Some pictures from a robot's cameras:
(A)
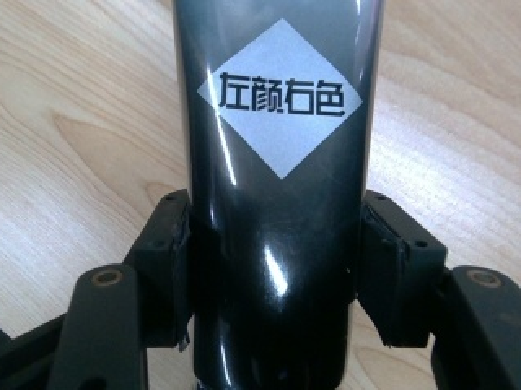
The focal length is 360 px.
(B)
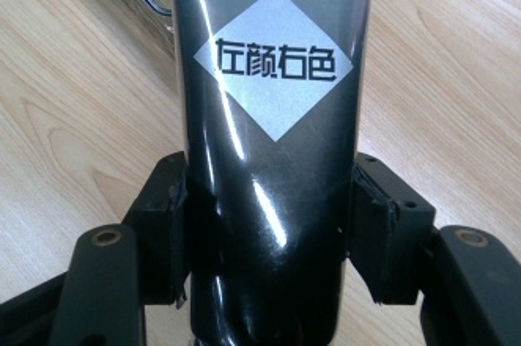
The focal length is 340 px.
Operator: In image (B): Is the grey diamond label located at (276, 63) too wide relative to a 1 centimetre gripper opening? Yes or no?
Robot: yes
